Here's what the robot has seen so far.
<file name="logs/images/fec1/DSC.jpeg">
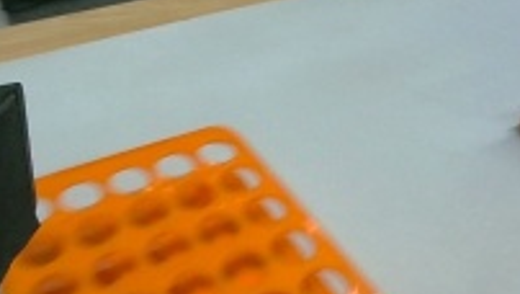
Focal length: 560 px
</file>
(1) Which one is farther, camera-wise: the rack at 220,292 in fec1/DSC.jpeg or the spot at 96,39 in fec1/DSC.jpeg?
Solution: spot at 96,39 in fec1/DSC.jpeg
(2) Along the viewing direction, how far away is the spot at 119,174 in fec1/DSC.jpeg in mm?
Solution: 285
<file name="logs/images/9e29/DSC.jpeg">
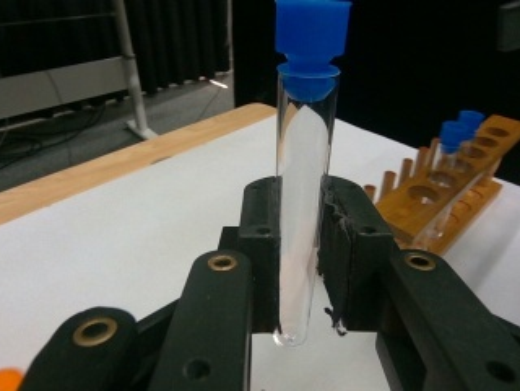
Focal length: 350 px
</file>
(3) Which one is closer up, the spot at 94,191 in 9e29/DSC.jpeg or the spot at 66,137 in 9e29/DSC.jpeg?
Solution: spot at 94,191 in 9e29/DSC.jpeg
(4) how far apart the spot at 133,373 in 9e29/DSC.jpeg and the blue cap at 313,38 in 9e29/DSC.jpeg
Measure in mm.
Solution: 67
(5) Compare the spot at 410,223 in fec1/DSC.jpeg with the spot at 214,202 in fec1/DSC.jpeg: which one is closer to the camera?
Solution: spot at 214,202 in fec1/DSC.jpeg
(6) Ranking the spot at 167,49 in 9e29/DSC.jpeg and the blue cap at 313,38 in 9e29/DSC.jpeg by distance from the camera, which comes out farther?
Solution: spot at 167,49 in 9e29/DSC.jpeg
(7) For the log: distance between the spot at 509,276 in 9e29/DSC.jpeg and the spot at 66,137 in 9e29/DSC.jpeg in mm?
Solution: 1977
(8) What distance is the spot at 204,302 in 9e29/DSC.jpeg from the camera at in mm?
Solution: 61
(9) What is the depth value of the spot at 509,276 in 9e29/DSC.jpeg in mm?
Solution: 298
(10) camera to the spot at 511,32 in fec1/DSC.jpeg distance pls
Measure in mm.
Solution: 499
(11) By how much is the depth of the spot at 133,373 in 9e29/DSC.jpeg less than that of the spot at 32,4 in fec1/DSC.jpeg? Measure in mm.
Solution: 1764
